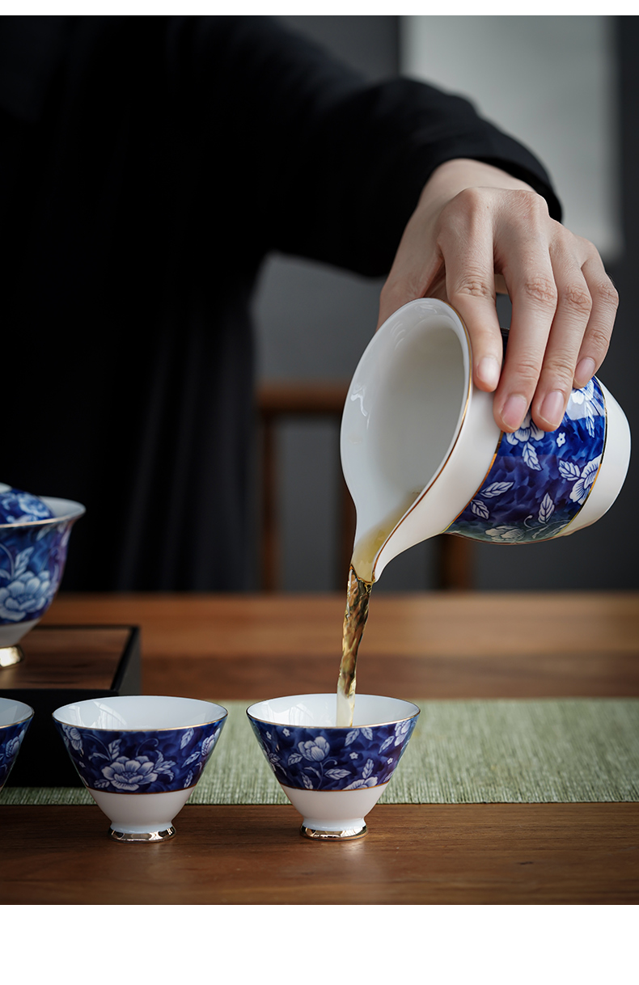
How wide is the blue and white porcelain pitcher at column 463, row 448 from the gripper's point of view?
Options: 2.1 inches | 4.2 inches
4.2 inches
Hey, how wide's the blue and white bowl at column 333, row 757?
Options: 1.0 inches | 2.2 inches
2.2 inches
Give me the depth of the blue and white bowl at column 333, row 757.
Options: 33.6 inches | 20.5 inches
20.5 inches
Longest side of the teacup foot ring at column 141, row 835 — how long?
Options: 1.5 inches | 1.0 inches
1.0 inches
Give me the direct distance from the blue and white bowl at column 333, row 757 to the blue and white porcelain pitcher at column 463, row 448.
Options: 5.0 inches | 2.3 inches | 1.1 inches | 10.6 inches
5.0 inches
